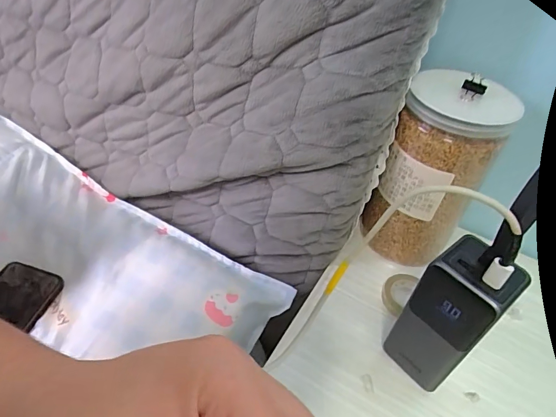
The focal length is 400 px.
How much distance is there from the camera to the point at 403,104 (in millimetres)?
354

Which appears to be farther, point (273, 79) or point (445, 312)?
point (273, 79)

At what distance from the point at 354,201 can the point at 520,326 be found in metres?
0.21

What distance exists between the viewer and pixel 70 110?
0.51 metres

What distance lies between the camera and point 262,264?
0.46 metres

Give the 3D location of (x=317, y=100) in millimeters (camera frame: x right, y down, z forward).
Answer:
(34, -92, 342)

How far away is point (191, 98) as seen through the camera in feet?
1.36

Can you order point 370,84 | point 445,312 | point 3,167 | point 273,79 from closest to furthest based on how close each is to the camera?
point 445,312, point 370,84, point 273,79, point 3,167

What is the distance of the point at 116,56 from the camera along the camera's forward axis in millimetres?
430

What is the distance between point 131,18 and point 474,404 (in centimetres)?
48.1

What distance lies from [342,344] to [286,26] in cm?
27.7

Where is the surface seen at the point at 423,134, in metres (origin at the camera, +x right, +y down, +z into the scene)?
(0.127, -0.064, 0.348)

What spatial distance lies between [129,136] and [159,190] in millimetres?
82

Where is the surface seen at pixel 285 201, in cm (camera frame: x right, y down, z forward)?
(0.8, -0.7, 41.0)

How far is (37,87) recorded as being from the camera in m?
0.52

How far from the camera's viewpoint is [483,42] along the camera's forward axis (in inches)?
14.48

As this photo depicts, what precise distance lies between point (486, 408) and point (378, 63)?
30.0 centimetres

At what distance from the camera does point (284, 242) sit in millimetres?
425

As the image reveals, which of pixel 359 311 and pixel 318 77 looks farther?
pixel 359 311

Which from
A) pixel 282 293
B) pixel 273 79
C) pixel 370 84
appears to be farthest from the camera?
pixel 282 293

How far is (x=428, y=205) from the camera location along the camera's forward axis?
0.38 m

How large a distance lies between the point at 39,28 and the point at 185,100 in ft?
0.76

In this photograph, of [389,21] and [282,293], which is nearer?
[389,21]
